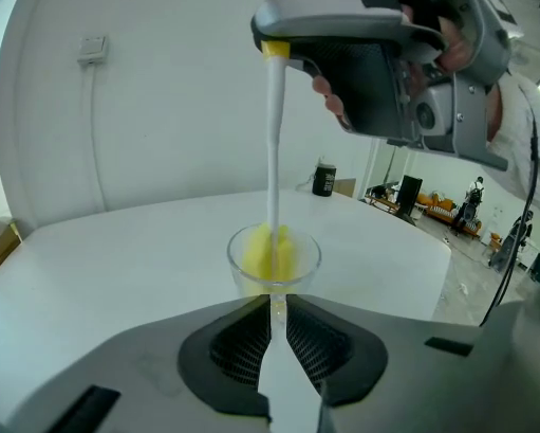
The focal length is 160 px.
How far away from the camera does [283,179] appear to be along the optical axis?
30.06 inches

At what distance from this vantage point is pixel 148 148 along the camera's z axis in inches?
16.23

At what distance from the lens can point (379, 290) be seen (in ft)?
0.71

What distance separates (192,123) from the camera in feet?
1.50

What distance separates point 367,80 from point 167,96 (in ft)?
1.83

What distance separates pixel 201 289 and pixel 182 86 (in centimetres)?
57.3

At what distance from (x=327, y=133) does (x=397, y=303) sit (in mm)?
906

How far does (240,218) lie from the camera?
1.331 ft

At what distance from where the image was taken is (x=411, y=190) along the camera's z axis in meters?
2.47

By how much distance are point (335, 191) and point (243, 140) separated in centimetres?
81.8

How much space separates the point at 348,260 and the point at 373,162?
1567 millimetres

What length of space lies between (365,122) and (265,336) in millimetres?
171

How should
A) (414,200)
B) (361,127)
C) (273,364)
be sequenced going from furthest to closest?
(414,200) → (273,364) → (361,127)

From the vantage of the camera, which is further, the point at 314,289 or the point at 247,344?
the point at 314,289

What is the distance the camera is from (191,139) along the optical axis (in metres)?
0.48

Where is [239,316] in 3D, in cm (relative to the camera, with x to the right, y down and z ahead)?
(-1.7, 5.3, 7.6)

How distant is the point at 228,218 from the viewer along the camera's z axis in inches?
15.82

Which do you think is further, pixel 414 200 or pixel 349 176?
pixel 414 200

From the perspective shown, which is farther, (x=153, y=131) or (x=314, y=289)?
(x=153, y=131)

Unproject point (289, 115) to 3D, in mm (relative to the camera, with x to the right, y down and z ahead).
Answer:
(84, -452, 645)

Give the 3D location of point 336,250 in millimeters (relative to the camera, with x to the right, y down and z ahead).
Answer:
(136, 69, 308)

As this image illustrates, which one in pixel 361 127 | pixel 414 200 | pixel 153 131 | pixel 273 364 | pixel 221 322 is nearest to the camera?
pixel 221 322

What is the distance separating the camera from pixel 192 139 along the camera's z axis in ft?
1.58
